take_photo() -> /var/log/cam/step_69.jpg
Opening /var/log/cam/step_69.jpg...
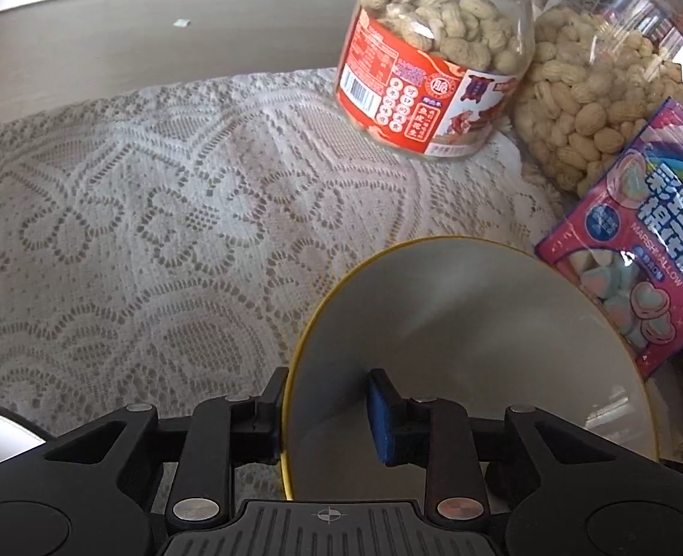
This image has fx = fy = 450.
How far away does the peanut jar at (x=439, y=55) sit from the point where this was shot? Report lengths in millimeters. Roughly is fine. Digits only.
223
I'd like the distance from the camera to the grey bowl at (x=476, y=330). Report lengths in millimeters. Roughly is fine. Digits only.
177
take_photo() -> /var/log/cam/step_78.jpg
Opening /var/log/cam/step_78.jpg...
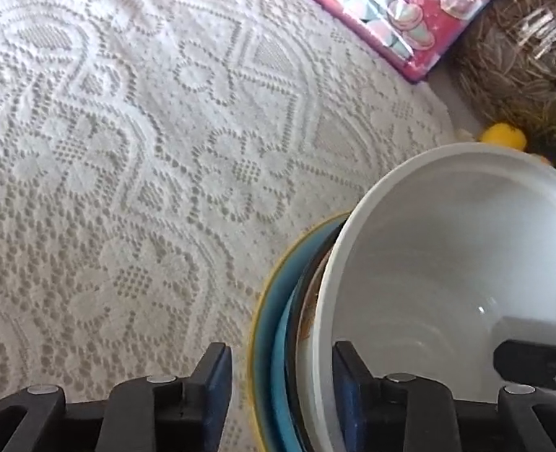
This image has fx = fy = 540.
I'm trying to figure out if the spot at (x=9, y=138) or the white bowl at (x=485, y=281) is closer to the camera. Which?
white bowl at (x=485, y=281)
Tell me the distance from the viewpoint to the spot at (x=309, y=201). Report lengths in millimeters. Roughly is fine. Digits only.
305
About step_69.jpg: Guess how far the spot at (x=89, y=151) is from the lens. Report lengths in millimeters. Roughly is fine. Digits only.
228
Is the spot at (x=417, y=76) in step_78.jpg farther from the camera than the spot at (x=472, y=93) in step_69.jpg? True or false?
true
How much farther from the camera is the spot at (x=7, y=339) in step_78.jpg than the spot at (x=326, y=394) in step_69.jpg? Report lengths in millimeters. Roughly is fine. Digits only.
76
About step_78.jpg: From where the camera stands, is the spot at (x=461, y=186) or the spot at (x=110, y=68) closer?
spot at (x=461, y=186)
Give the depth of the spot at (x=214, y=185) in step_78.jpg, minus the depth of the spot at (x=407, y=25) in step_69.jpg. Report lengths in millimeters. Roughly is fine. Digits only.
62
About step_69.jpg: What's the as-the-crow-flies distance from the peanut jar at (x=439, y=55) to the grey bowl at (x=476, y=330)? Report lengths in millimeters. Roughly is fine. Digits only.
152
